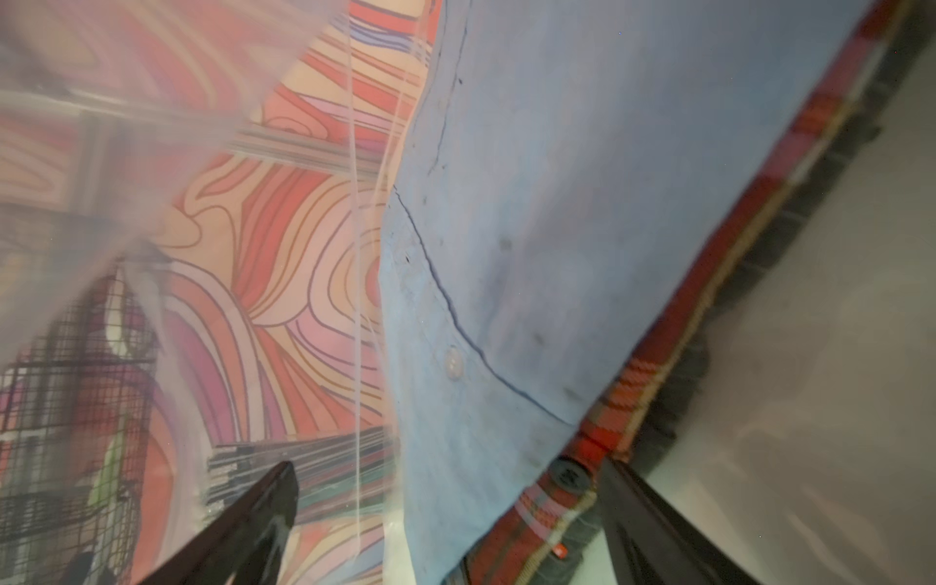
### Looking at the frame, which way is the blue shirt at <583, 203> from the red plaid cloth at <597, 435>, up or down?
Up

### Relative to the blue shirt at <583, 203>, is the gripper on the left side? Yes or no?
Yes

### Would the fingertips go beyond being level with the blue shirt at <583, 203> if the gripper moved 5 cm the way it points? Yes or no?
Yes

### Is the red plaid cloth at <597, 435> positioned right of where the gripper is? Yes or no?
Yes

